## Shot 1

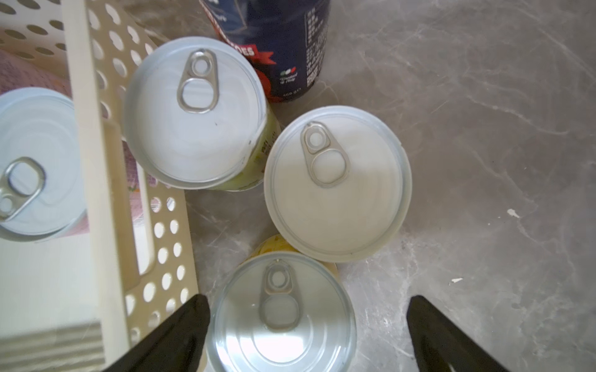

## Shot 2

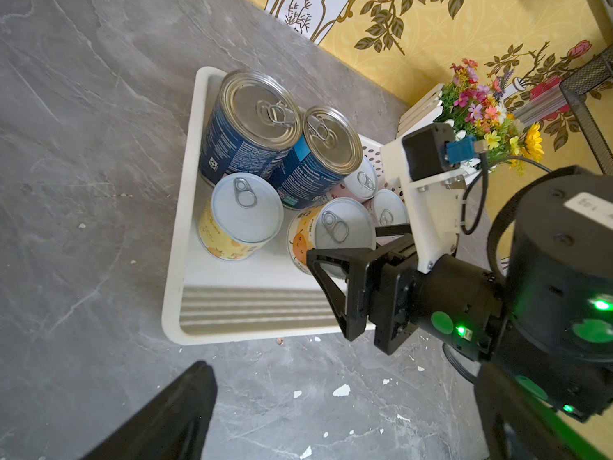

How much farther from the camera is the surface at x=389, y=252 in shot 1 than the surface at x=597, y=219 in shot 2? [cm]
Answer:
7.3
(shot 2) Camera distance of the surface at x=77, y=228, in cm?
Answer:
27.5
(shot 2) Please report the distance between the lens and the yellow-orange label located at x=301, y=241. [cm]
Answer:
27.4
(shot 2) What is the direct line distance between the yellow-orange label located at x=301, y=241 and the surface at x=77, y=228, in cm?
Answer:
20.0
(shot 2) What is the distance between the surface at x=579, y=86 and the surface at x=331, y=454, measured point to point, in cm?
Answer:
92.6
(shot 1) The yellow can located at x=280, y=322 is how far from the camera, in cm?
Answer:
10.6
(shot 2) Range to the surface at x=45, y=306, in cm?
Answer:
25.0
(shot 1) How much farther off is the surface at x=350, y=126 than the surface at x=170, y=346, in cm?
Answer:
3.8
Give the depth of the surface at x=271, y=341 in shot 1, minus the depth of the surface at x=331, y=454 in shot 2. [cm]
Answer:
-21.5
